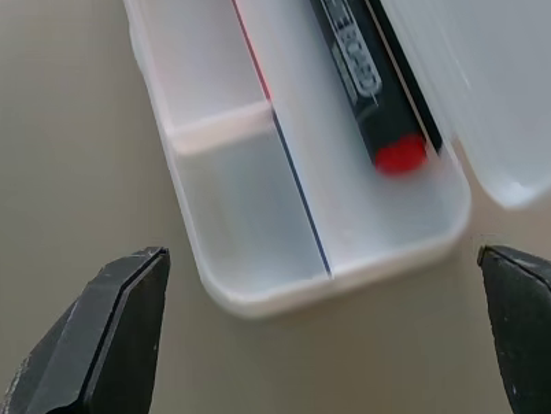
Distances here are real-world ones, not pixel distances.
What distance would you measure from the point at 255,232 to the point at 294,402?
55 millimetres

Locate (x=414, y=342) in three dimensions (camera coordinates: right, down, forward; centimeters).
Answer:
(4.3, 4.2, 16.6)

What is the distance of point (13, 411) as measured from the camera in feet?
0.24

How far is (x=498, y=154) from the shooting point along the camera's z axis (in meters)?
0.15

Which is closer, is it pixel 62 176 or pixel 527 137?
pixel 527 137

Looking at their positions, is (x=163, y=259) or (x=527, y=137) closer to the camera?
(x=163, y=259)

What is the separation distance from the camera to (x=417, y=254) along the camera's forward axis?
0.17 meters

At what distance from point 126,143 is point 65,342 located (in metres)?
0.12

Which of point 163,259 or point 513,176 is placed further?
point 513,176

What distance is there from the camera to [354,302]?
0.565 ft

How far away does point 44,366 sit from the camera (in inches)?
3.15

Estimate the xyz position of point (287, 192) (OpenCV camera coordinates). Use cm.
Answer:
(0.4, -0.5, 18.0)

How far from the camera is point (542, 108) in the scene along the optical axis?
0.14 m

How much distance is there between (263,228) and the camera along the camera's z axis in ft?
0.58

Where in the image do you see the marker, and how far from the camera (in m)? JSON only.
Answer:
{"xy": [354, 43], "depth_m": 0.185}

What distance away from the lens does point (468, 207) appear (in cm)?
16.5

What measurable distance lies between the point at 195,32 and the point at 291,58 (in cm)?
4.0
